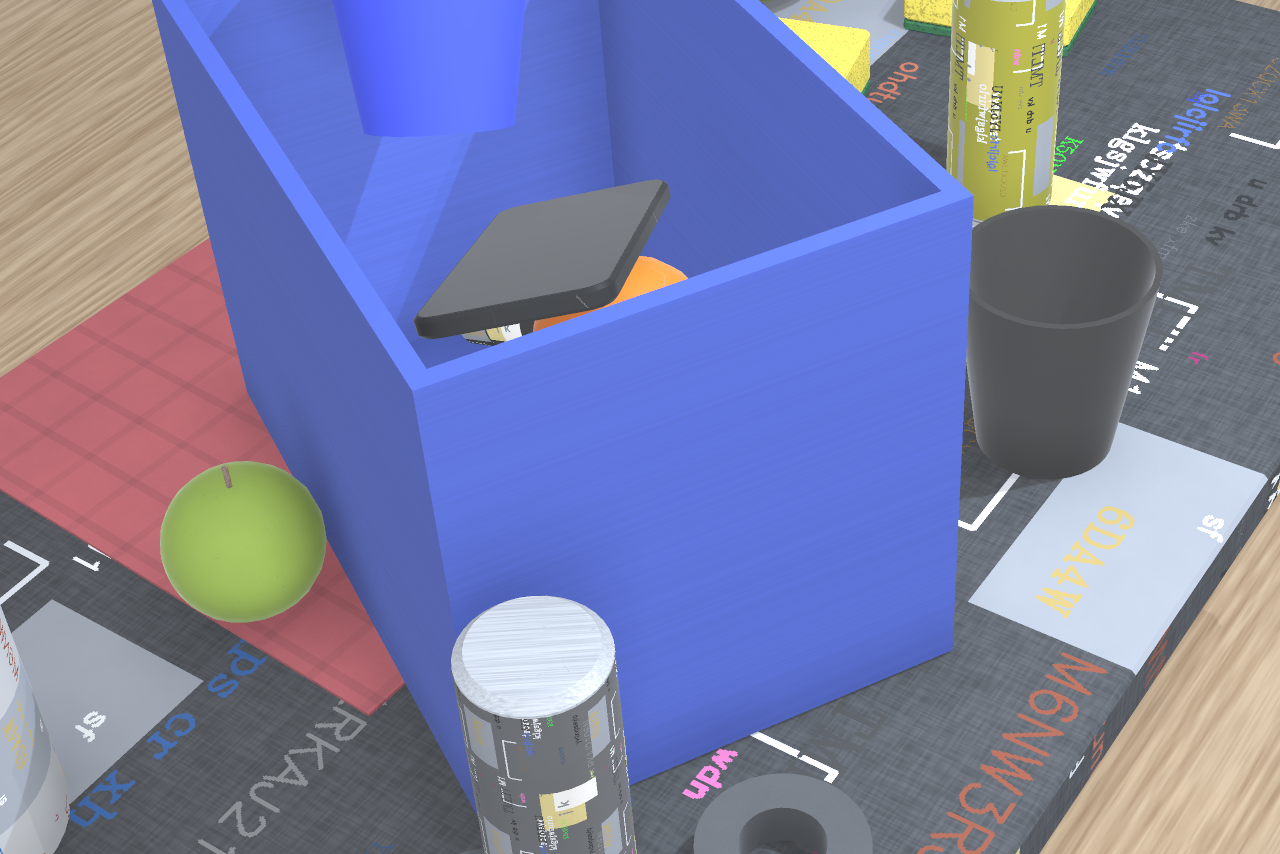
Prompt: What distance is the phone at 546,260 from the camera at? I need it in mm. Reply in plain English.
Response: The range from the camera to the phone at 546,260 is 781 mm.

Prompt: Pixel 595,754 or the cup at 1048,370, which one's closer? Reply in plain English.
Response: Of the cup at 1048,370 and pixel 595,754, the one in front from the camera's view is pixel 595,754.

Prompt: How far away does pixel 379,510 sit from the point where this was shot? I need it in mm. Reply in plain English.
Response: Along the camera's viewing axis, pixel 379,510 is 770 mm out.

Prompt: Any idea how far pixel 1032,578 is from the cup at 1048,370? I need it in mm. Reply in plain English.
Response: Taking depth into account, pixel 1032,578 and the cup at 1048,370 are 86 mm apart.

